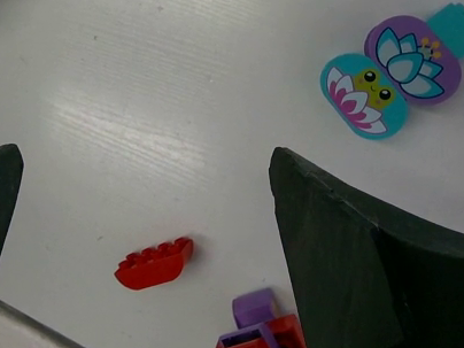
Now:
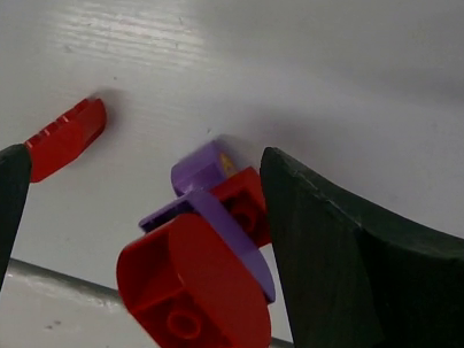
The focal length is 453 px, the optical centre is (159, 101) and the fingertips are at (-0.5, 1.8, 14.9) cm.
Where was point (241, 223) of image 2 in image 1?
out of view
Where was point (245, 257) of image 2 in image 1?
out of view
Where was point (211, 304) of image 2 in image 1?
out of view
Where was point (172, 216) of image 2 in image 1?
[251, 338]
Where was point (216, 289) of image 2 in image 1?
out of view
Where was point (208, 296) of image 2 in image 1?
out of view
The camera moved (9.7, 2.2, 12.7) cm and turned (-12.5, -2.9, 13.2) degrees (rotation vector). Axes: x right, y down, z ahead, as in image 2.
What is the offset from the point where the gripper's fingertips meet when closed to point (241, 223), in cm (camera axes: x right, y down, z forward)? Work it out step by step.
In image 1: out of view, so can't triangulate
Depth by eye ≈ 21.6 cm
Right of the camera = (x - centre x) × depth / focal length = (241 - 159) × 21.6 / 453 = 3.9 cm
Down from the camera = (y - centre y) × depth / focal length = (223 - 101) × 21.6 / 453 = 5.8 cm
Offset = (right, down, depth) - fingertips = (3.9, 5.8, 21.6) - (-0.5, 1.8, 14.9) = (4.4, 4.0, 6.7) cm
Would the fingertips close on that exact spot? no
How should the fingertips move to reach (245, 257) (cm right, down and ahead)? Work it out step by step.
In image 1: out of view, so can't triangulate
Depth by eye ≈ 19.8 cm
Right of the camera = (x - centre x) × depth / focal length = (245 - 159) × 19.8 / 453 = 3.8 cm
Down from the camera = (y - centre y) × depth / focal length = (257 - 101) × 19.8 / 453 = 6.8 cm
Offset = (right, down, depth) - fingertips = (3.8, 6.8, 19.8) - (-0.5, 1.8, 14.9) = (4.3, 5.0, 4.9) cm
Would the fingertips close on that exact spot? no
